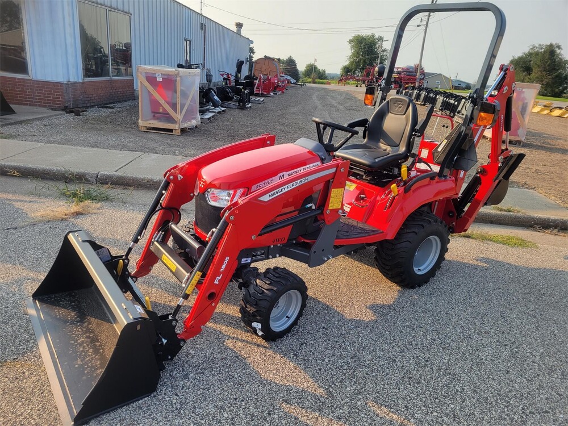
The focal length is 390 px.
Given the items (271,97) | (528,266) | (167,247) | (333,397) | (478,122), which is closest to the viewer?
(333,397)

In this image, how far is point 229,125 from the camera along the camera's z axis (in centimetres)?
1158

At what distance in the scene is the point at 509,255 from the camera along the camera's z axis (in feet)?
15.2

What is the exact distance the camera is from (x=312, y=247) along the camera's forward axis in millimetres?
2912

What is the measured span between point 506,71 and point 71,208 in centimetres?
481

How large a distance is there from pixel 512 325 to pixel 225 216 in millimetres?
2607

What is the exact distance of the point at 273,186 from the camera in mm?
2498

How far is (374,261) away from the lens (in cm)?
408

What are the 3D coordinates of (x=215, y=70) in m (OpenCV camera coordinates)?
(-4.09, -8.50, 23.45)

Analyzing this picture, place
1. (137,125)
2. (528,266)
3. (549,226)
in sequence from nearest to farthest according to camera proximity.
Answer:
(528,266)
(549,226)
(137,125)

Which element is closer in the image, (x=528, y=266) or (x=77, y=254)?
(x=77, y=254)

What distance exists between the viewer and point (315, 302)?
3299 millimetres

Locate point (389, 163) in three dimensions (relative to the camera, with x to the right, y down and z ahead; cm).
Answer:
(96, -45, 356)

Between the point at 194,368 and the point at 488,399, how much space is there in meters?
1.84

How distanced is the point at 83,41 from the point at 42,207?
7.99 meters

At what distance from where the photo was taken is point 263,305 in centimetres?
253

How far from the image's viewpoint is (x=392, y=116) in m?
3.90

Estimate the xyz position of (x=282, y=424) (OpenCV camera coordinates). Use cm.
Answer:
(-1, 115, 214)

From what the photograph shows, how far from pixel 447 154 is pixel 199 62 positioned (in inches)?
736

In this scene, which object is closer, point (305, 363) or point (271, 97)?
point (305, 363)

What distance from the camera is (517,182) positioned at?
7.87m

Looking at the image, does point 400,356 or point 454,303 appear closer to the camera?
point 400,356

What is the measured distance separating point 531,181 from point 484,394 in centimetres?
707
